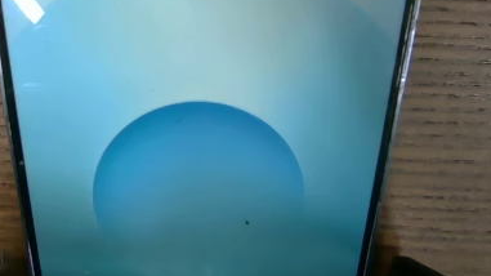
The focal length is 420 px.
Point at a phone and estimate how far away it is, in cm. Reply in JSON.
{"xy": [204, 57], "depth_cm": 7.2}
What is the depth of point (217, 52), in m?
0.072
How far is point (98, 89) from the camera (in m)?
0.075
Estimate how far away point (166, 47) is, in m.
0.072
